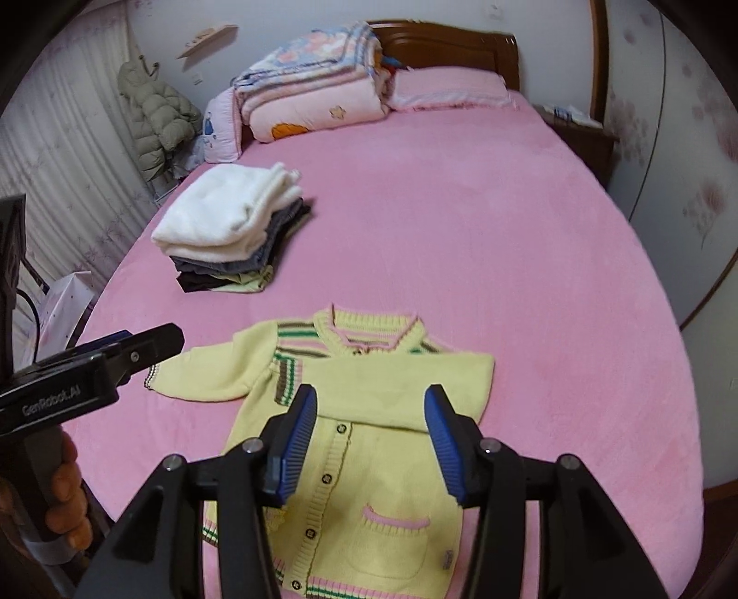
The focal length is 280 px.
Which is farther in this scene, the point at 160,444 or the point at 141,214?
the point at 141,214

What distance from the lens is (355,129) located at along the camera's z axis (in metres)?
0.981

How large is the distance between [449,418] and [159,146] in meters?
2.067

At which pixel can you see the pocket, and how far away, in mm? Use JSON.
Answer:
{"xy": [397, 544], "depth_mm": 230}

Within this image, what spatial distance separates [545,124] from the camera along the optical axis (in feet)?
2.659

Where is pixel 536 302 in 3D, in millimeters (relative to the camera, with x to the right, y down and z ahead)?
(258, -22, 386)

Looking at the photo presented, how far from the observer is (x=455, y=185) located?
607 millimetres

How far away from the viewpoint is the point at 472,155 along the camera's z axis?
2.276 feet

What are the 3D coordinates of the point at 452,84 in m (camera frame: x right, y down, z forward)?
(0.393, -1.116, 0.968)

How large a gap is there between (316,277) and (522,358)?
0.372 meters

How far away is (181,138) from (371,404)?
1.955m

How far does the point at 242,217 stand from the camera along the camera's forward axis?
45.2cm

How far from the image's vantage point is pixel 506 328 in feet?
1.227

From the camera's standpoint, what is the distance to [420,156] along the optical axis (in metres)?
0.728

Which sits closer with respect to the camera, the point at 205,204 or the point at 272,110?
the point at 205,204

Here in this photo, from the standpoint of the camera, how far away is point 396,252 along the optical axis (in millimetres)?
506

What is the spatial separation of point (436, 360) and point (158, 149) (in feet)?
6.572

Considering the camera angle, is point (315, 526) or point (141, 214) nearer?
point (315, 526)
